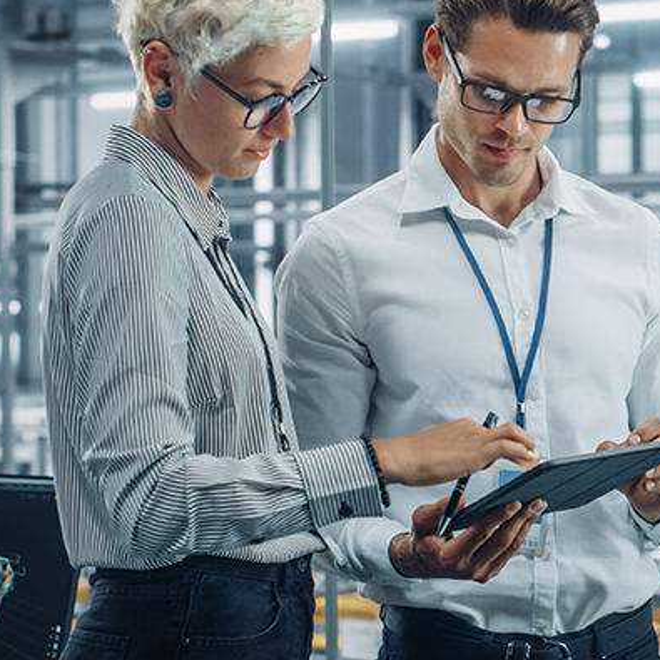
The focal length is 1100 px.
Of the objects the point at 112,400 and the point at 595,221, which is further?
the point at 595,221

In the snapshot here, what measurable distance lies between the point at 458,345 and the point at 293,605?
0.39 meters

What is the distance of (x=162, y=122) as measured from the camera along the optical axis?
40.5 inches

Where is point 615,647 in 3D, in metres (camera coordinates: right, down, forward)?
(0.32, 0.36, 1.22)

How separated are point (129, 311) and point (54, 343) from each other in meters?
0.11

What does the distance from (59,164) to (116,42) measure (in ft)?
10.7

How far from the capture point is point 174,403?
887 mm

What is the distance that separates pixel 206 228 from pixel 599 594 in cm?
61

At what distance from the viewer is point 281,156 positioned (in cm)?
865

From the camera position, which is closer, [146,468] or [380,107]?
[146,468]

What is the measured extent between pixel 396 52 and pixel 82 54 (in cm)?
587

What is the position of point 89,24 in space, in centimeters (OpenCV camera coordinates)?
(-266, -339, 1246)

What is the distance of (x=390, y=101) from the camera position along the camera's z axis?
36.2 feet

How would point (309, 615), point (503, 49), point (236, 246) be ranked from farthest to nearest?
1. point (236, 246)
2. point (503, 49)
3. point (309, 615)

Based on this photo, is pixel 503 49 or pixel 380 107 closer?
pixel 503 49

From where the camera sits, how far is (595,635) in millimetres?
1205

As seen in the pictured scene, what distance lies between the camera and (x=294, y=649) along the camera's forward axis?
3.26ft

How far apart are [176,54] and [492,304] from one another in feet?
1.56

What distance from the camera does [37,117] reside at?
481 inches

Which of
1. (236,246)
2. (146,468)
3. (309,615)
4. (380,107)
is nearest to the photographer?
(146,468)

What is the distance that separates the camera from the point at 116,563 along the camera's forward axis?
93cm

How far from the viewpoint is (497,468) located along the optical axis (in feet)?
4.06

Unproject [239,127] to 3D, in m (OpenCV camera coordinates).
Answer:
(-0.08, -0.18, 1.00)
